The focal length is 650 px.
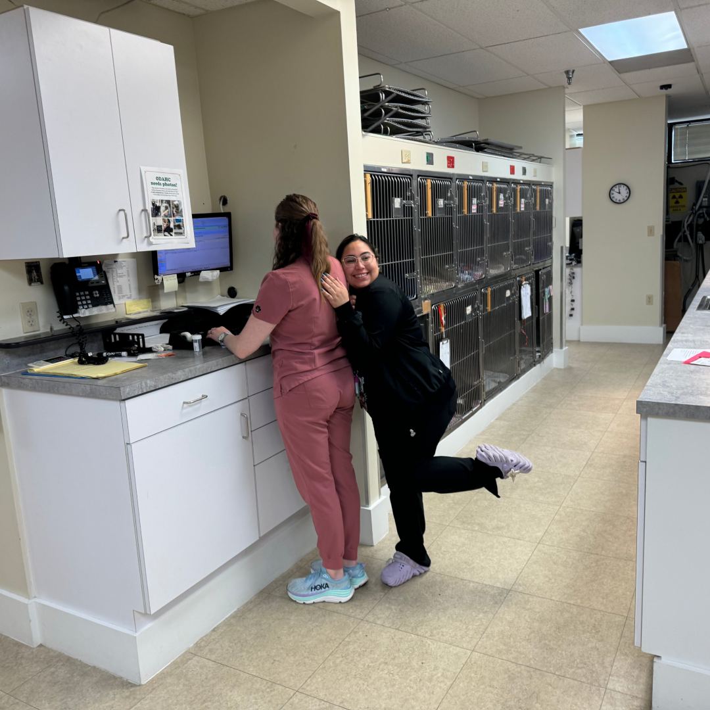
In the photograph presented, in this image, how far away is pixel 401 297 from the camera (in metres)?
2.55

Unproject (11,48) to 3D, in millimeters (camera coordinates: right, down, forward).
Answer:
(-1089, -972, 2059)

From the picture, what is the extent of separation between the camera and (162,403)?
2146 millimetres

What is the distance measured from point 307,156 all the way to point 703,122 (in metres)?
6.91

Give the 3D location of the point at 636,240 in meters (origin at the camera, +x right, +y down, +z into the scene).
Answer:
(3.13, -1.28, 7.23)

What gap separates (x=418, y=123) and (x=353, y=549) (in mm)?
2309

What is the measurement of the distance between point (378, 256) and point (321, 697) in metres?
1.80

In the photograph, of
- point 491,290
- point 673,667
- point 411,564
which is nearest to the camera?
point 673,667

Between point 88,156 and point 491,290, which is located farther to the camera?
point 491,290

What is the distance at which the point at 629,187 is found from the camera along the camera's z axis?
718cm

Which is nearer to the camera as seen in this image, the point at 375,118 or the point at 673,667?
the point at 673,667

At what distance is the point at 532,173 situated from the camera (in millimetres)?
5480

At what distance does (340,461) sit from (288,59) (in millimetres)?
1742

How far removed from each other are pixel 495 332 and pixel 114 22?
3203 millimetres

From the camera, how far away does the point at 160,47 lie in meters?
2.45

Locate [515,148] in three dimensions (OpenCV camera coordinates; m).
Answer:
(1.28, -1.65, 5.20)

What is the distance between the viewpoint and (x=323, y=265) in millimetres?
2379

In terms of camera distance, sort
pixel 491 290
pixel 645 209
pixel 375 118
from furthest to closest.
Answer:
pixel 645 209 → pixel 491 290 → pixel 375 118

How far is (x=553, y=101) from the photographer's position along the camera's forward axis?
5891 mm

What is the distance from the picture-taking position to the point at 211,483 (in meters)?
2.37

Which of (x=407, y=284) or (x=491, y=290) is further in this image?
(x=491, y=290)

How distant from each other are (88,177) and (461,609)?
2087 mm

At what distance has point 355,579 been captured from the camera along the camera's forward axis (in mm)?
2691
